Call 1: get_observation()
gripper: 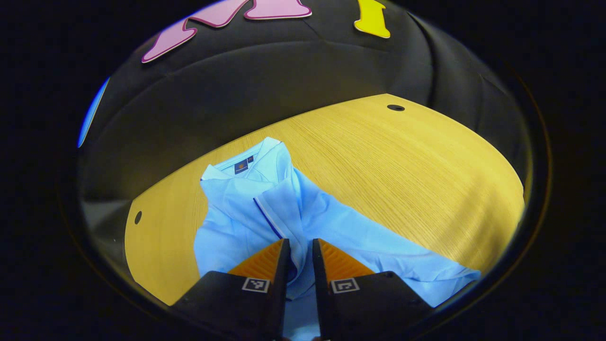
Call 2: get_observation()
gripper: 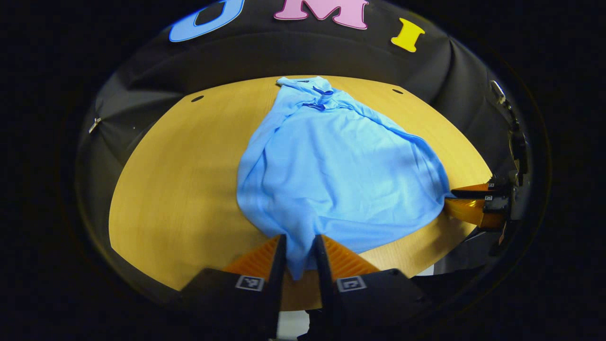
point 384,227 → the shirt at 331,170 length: 4 inches.
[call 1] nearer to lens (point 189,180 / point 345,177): Point 345,177.
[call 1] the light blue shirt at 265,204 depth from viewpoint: 7 inches.
